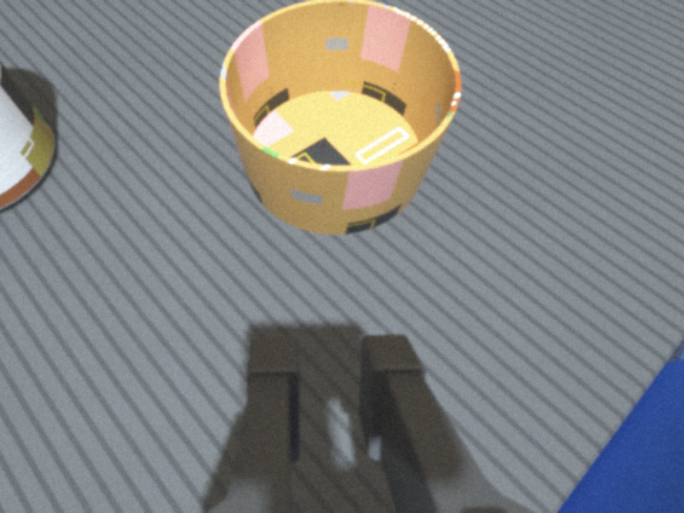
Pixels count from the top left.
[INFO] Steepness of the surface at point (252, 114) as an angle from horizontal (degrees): 86 degrees
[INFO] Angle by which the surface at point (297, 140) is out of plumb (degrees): 90 degrees
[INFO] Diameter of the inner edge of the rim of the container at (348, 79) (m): 0.09 metres
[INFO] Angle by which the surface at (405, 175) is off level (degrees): 87 degrees
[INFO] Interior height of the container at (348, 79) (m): 0.05 metres
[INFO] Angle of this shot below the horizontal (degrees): 63 degrees
